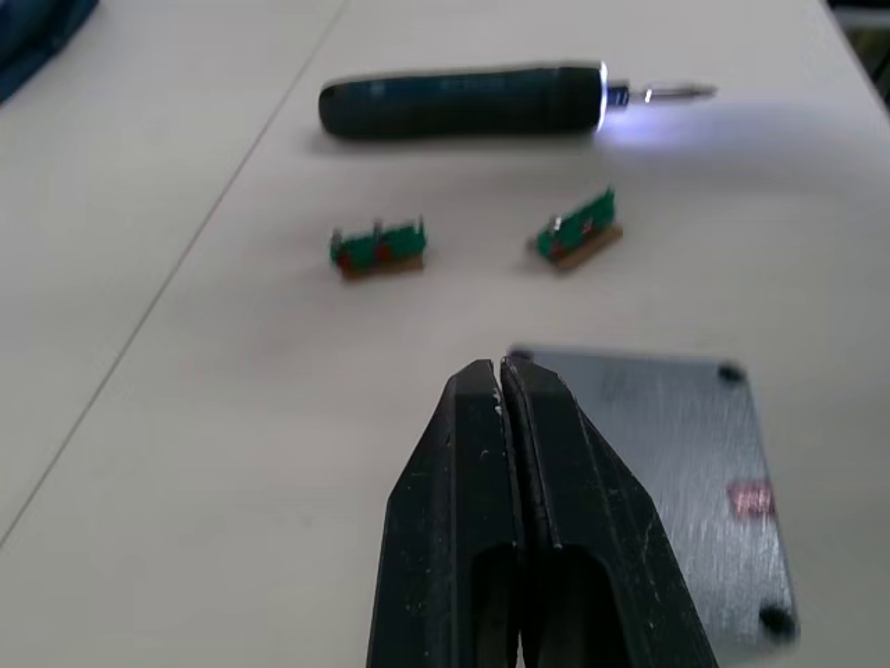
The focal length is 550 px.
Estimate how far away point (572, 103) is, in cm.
31.4
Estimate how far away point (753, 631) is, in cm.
12.4
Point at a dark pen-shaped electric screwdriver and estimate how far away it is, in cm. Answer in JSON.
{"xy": [538, 98], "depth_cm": 31.3}
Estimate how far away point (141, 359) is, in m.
0.258
